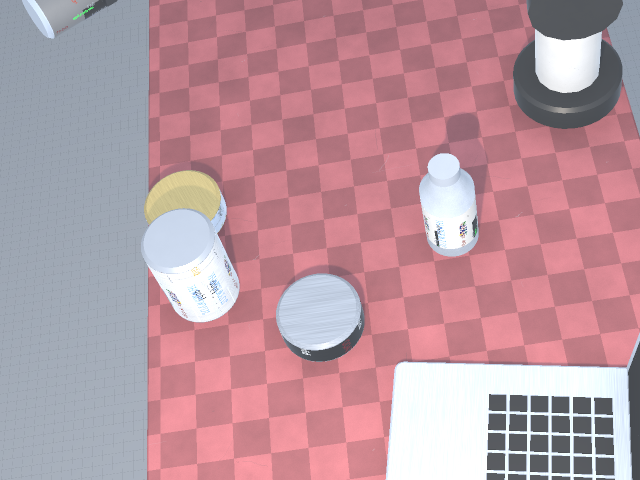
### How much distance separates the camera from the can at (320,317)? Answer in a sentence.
The can at (320,317) appears at a camera distance of 1063 mm.

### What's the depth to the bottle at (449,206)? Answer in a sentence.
The estimated depth of the bottle at (449,206) from the camera is 1040 mm.

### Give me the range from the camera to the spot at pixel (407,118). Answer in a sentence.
The spot at pixel (407,118) sits 1216 mm from the camera.

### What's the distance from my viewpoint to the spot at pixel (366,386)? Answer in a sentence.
The picture puts the spot at pixel (366,386) at a depth of 1055 mm.

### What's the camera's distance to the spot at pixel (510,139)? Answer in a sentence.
Seen from the camera, the spot at pixel (510,139) lies at a depth of 1177 mm.

